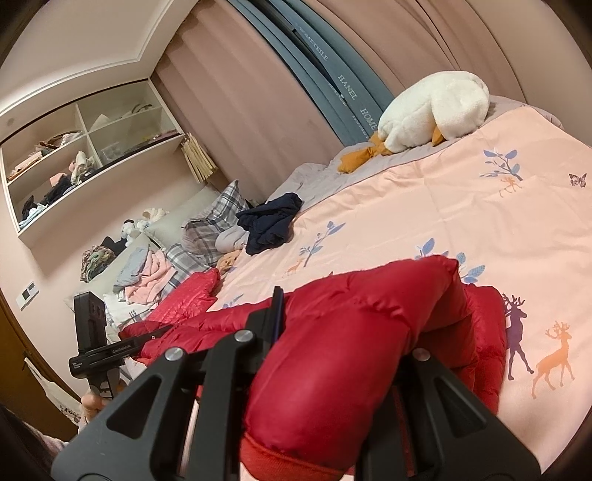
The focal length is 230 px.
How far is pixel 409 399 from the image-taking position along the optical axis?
2.06 inches

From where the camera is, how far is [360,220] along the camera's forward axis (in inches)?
25.97

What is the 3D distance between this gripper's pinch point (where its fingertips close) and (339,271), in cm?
38.8

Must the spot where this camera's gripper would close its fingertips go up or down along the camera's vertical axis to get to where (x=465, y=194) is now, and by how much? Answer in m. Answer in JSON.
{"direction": "up", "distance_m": 0.125}

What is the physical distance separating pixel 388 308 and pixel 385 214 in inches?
22.32

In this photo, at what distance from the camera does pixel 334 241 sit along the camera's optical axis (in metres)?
0.648

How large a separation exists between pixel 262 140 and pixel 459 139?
1369mm

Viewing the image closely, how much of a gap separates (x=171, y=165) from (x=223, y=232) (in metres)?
1.077

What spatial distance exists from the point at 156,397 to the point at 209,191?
6.693 ft

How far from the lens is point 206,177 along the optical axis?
5.813 ft

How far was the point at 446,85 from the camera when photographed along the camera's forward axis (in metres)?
0.497

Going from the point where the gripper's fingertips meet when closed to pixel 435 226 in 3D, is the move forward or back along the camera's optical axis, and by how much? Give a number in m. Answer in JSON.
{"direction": "forward", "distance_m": 0.271}

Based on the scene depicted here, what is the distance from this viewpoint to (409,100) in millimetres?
630

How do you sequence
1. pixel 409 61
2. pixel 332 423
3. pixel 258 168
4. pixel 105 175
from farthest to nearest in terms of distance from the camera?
pixel 258 168
pixel 105 175
pixel 409 61
pixel 332 423

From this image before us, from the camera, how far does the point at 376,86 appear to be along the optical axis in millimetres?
1062

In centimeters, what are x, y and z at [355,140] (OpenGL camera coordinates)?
(37.4, 60.4, -134.3)

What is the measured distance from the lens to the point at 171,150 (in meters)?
1.723

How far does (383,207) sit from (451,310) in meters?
0.581

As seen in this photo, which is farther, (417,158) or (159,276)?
(159,276)

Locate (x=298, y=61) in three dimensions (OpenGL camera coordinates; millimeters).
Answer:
(6, 1079, -1116)

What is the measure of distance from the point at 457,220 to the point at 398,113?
20.45 inches

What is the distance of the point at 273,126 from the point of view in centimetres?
148.5

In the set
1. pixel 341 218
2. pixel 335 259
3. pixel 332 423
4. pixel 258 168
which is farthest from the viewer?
pixel 258 168

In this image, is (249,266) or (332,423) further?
(249,266)

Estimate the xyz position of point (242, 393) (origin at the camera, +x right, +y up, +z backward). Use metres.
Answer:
(-0.016, -0.046, -0.054)

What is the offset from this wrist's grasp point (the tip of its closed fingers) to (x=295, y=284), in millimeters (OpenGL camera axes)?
(-4, -91, -448)

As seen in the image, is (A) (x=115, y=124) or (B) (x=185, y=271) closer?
(B) (x=185, y=271)
